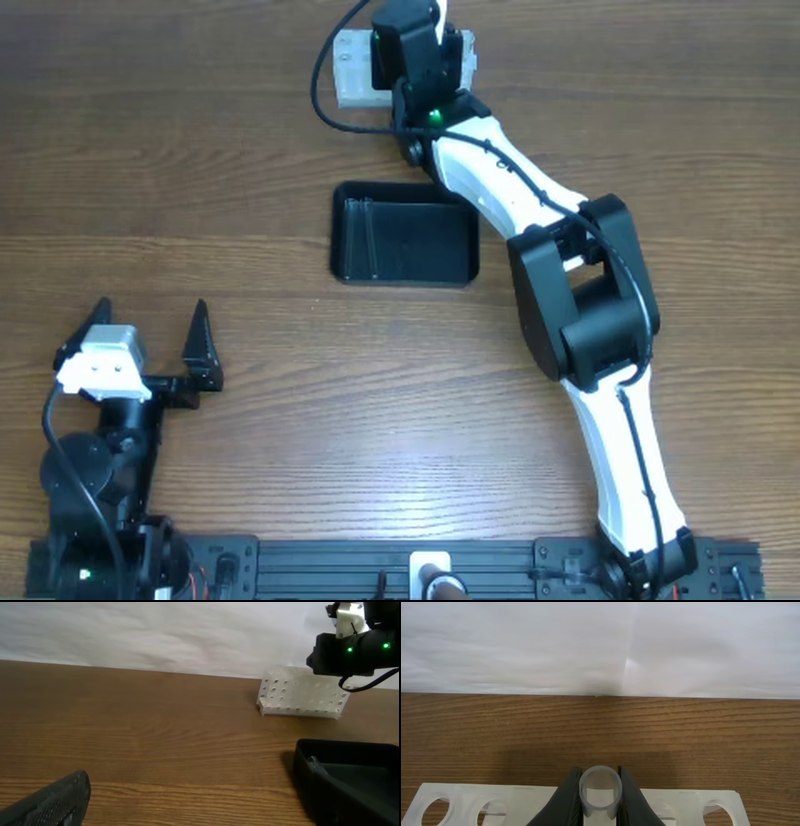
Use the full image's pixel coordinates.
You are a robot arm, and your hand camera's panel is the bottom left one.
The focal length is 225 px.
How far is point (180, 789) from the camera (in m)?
0.299
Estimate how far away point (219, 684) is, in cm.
59.0
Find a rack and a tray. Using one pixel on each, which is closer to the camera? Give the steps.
Rack: pixel (303, 698), depth ≈ 46.9 cm
Tray: pixel (358, 778), depth ≈ 34.0 cm
Comparison: 34.0 < 46.9
Closer: tray
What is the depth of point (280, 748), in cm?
39.1
